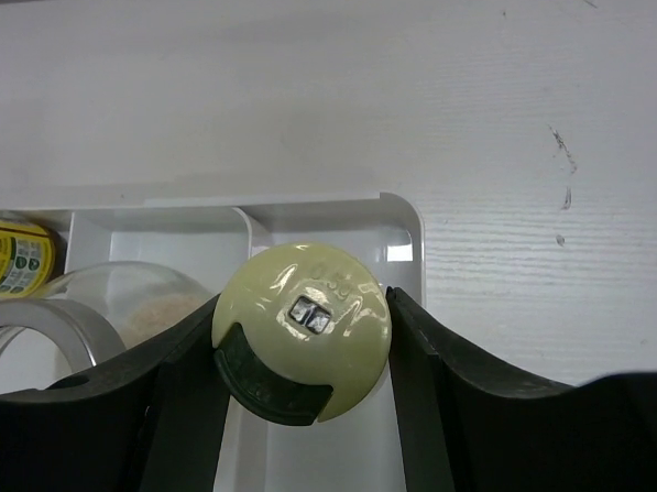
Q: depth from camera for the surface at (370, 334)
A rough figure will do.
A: 112mm
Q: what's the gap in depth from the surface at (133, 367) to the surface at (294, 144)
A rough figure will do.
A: 169mm
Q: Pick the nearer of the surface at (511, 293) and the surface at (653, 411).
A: the surface at (653, 411)
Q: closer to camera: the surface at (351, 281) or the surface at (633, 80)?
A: the surface at (351, 281)
